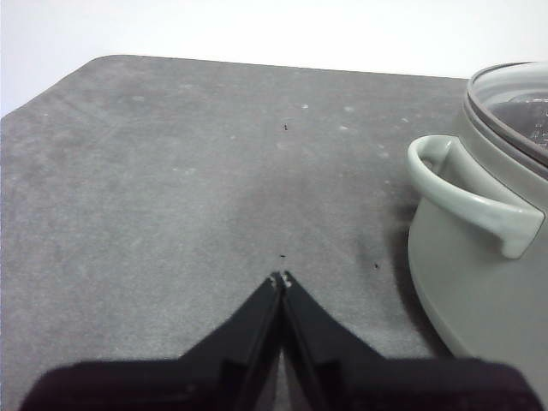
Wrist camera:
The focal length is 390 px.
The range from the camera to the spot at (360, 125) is 529 millimetres.
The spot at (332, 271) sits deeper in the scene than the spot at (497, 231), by 134 millimetres.
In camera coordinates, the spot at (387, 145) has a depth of 483 millimetres.
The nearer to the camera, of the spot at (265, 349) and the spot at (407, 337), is the spot at (265, 349).
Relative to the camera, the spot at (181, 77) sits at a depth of 638 millimetres.
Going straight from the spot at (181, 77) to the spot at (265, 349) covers 617 millimetres.
